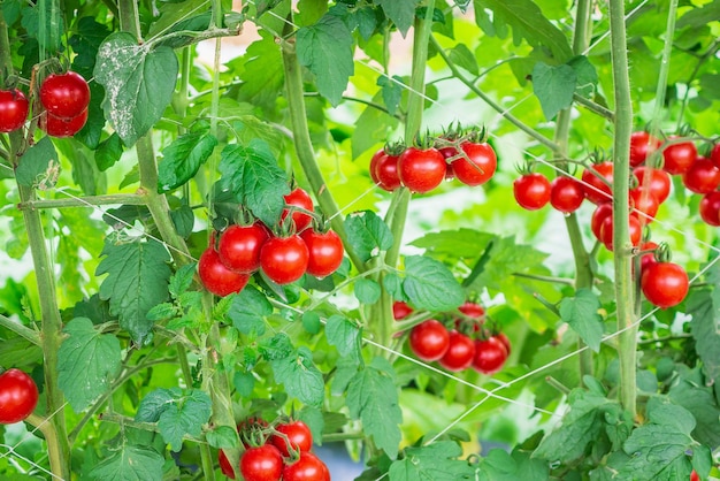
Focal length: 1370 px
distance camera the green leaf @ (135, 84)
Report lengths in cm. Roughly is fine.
81 centimetres
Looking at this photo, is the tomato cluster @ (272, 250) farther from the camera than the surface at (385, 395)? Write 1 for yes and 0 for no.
0
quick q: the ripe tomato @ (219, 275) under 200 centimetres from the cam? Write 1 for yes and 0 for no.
1
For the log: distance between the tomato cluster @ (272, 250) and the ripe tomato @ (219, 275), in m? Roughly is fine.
0.05 metres
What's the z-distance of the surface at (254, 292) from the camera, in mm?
892 millimetres
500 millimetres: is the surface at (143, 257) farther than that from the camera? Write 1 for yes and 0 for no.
1
